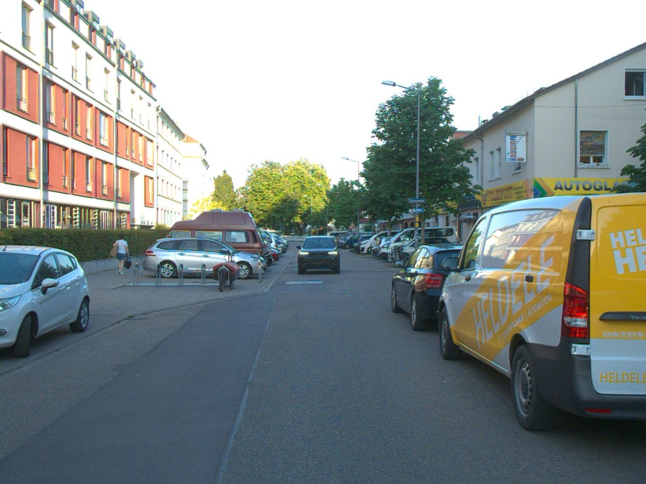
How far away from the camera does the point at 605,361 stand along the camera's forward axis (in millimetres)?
4672

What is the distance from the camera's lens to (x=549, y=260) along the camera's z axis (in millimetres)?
5302

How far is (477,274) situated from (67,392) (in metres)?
4.63

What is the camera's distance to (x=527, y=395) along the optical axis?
5661mm

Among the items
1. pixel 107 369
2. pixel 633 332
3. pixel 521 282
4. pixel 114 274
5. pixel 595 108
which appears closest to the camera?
pixel 633 332

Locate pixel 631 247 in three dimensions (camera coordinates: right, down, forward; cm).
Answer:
(218, 3, 472)

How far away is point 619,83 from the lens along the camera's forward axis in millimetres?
32652

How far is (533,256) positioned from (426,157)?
3007 centimetres

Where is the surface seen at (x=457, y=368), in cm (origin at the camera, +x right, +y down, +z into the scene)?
(163, 147, 815)

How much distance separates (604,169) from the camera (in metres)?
32.7

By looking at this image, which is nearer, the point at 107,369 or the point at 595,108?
the point at 107,369

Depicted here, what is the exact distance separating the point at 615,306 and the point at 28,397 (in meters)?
5.88

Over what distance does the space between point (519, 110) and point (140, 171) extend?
125 feet

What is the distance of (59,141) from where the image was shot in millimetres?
41880

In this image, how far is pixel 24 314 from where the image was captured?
9399 millimetres

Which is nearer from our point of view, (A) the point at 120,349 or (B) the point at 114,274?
(A) the point at 120,349

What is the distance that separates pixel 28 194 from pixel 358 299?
2695cm

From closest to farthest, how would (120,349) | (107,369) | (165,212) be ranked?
(107,369) < (120,349) < (165,212)

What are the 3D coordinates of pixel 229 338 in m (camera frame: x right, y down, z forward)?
(-1.47, 1.45, 10.62)

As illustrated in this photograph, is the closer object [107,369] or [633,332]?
[633,332]

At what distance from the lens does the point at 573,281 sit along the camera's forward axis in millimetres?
4933

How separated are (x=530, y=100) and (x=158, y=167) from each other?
45649mm

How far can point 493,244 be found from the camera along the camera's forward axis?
7003 mm
